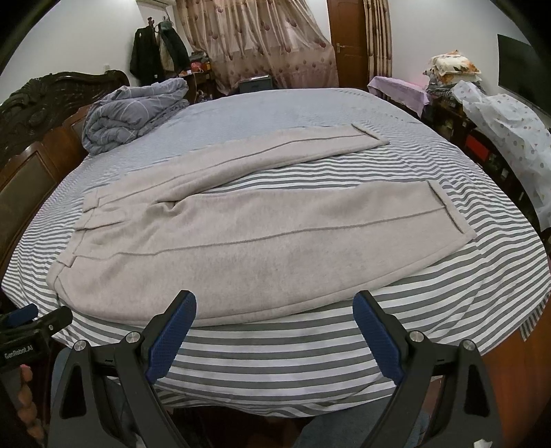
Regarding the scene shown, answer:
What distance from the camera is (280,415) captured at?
168 mm

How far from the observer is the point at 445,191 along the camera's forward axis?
32.8cm

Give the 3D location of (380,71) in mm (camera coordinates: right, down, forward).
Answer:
(1801, -2715, 2467)

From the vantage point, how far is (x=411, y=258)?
0.240 metres

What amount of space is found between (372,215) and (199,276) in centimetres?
25.8

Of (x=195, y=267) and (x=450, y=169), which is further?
(x=450, y=169)

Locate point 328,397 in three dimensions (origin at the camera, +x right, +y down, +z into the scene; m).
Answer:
(0.057, 0.169, 0.167)

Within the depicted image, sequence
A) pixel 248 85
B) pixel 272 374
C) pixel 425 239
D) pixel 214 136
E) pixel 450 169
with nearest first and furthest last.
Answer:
pixel 272 374 → pixel 425 239 → pixel 450 169 → pixel 214 136 → pixel 248 85

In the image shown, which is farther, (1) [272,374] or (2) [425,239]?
(2) [425,239]

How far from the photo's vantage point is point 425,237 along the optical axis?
0.258m

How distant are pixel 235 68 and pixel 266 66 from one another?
1.614ft

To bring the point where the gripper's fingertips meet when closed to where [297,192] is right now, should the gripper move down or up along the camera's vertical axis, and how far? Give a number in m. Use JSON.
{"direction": "up", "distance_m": 0.103}

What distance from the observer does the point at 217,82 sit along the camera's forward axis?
8.892 ft

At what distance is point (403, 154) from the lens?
44.5cm

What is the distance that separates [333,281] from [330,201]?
5.20 inches

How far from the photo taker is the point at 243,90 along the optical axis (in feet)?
8.765

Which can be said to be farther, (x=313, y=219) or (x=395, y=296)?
(x=313, y=219)

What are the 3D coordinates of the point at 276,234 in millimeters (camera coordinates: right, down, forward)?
(4, 2, 285)

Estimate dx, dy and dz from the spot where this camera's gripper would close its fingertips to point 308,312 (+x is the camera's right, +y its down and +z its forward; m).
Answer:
(0.038, 0.052, 0.095)

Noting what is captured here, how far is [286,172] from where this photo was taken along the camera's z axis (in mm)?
403

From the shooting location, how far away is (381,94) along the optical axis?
2.196 metres

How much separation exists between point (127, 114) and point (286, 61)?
9.107ft

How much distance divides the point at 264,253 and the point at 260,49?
11.392ft

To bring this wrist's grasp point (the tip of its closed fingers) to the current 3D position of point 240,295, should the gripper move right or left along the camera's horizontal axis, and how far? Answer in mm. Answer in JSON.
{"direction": "left", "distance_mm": 39}

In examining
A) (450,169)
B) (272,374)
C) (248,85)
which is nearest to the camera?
(272,374)

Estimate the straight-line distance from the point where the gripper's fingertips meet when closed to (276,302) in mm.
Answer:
108

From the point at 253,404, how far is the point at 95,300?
0.905ft
